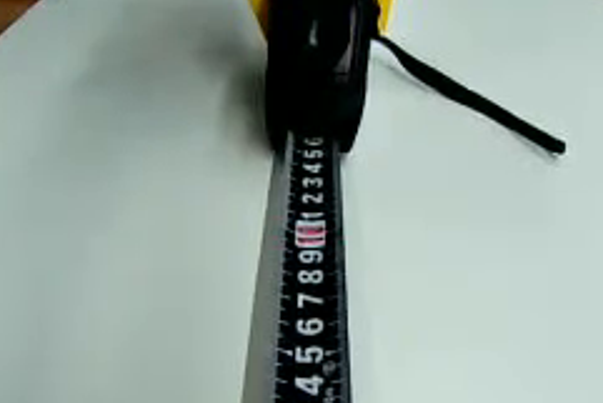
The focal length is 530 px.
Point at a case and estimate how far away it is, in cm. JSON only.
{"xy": [321, 63], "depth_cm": 21.4}
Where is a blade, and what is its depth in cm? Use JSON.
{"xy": [309, 356], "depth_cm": 15.0}
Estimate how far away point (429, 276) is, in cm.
20.2
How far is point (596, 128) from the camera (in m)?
0.303
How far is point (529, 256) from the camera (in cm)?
21.5
